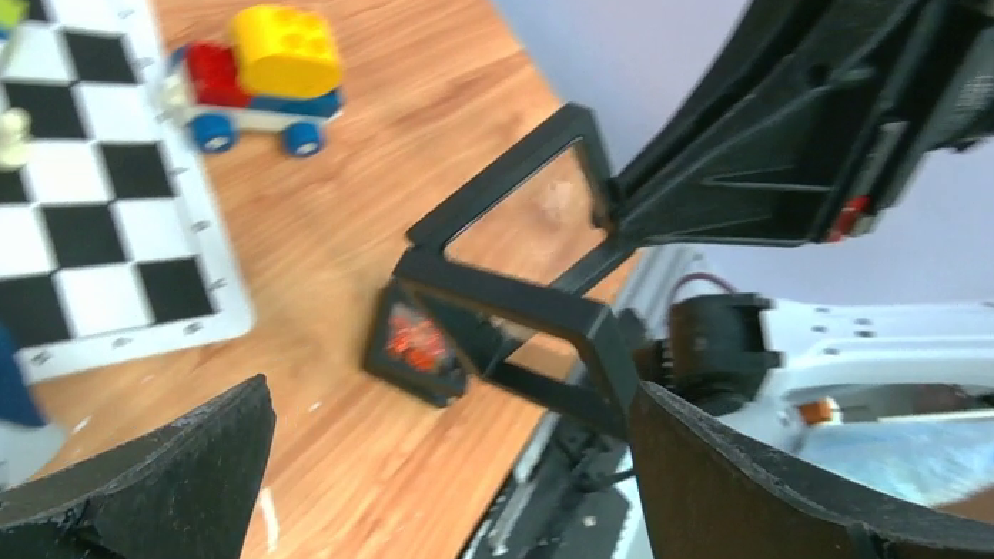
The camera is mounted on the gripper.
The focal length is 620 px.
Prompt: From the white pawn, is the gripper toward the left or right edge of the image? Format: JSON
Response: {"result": "right"}

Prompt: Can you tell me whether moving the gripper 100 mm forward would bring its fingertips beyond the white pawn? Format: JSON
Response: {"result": false}

